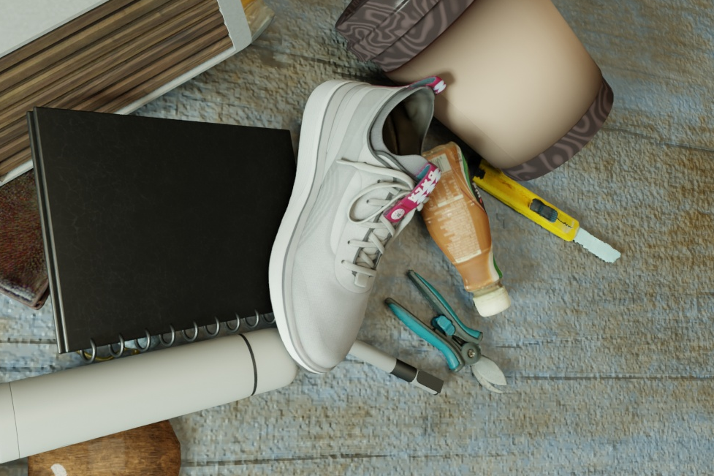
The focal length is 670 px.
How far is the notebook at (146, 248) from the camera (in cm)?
51.8
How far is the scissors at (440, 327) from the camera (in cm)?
64.1
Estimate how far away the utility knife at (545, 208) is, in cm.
70.9
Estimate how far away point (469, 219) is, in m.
0.611
